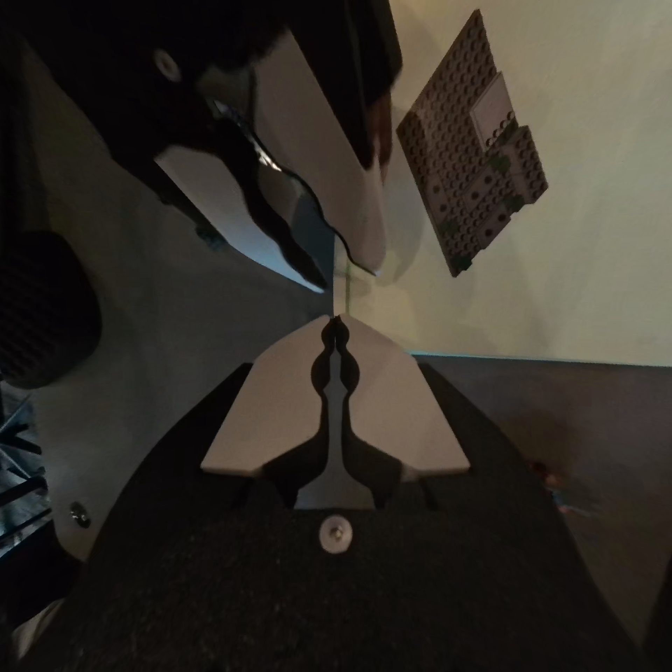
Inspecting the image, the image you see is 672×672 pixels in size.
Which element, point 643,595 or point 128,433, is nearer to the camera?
point 643,595

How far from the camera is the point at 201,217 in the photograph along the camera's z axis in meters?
0.128

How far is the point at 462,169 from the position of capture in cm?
14.0

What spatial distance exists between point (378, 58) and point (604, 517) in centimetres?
22.8

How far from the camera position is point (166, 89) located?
8.9 cm

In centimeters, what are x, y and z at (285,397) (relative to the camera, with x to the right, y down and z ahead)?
(-1.5, 1.8, 8.2)

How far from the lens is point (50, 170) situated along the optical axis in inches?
9.85

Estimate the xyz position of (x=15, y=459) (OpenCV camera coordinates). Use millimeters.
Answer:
(-2117, 814, 1861)

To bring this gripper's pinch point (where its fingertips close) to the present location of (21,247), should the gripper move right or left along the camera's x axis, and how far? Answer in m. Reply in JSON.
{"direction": "left", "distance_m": 0.285}

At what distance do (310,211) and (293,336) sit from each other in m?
0.100

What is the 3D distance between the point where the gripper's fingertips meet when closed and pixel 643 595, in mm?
214

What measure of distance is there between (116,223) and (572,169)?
30.6cm

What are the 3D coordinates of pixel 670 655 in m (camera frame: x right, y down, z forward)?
(0.173, 0.166, 0.146)

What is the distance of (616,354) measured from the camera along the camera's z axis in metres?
0.132

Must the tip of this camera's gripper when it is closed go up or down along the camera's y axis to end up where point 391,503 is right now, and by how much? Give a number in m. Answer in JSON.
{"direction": "down", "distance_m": 0.043}

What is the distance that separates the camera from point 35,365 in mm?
281

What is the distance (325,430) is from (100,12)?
12.7 centimetres

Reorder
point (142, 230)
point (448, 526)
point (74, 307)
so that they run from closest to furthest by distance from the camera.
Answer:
point (448, 526) < point (142, 230) < point (74, 307)

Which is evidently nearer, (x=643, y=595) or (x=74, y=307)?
(x=643, y=595)

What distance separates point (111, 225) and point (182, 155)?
0.608ft

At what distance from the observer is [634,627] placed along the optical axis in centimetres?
15.0

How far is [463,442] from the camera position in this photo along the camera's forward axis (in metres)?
0.069

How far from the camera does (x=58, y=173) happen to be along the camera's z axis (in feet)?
0.811

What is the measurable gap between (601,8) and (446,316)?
135 millimetres

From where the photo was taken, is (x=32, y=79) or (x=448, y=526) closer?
(x=448, y=526)

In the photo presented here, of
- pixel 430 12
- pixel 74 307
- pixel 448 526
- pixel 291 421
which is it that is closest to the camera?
pixel 448 526

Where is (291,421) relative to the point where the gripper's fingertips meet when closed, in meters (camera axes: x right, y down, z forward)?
(-0.012, 0.031, -0.069)
